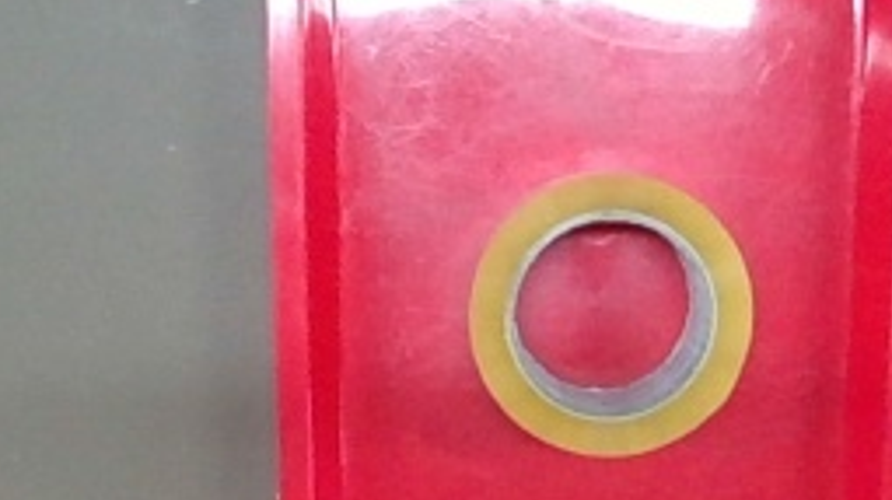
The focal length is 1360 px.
The physical width of the tape at pixel (x=638, y=417) comes out to 4 inches.
Along the camera's viewing axis, the tape at pixel (x=638, y=417) is 22 inches out.
